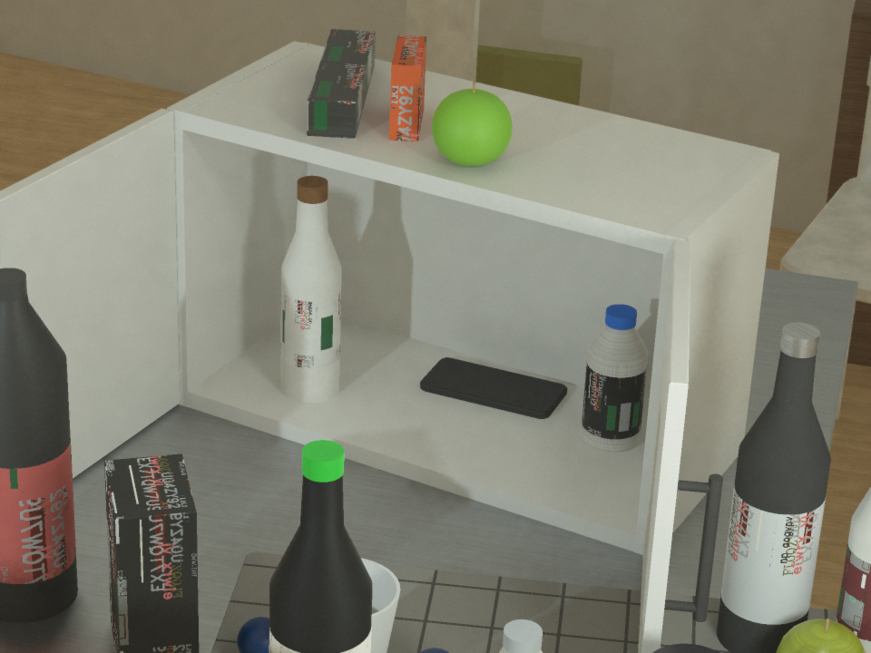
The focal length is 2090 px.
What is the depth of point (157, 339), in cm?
207.4
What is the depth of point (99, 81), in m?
5.053
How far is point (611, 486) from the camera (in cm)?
200.2
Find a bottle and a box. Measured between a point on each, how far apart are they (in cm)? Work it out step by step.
Bottle: pixel (614, 384), depth ≈ 202.3 cm
Box: pixel (407, 88), depth ≈ 192.5 cm
Difference across the image ≈ 33.9 cm
Depth difference = 202.3 - 192.5 = 9.8 cm
Distance = √(difference across the image² + depth difference²) = √(33.9² + 9.8²) = 35.3 cm
